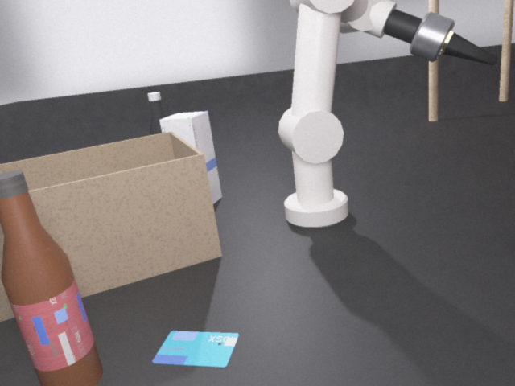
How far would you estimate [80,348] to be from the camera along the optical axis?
42.4cm

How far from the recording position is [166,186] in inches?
24.50

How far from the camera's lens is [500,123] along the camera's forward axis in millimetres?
1264

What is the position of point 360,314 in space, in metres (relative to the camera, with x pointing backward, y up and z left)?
(-0.499, -0.142, -0.120)

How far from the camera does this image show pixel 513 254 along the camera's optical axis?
57.7 cm

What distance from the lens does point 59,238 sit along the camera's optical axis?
58.6cm

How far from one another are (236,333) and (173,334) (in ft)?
0.251

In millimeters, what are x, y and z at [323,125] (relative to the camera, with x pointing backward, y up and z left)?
(-690, 109, -108)

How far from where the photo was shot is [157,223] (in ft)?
2.074

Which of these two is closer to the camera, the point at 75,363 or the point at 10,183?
the point at 10,183

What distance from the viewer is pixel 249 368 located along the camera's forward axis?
43.8cm

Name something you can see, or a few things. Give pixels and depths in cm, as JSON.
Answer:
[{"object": "card", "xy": [197, 349], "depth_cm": 47.6}]

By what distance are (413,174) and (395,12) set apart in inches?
13.41

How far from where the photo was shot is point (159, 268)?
652mm

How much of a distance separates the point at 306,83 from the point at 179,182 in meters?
0.260

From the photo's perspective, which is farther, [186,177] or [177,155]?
[177,155]

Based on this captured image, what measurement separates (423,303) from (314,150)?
0.983 ft

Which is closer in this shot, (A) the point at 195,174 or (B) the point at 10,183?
(B) the point at 10,183
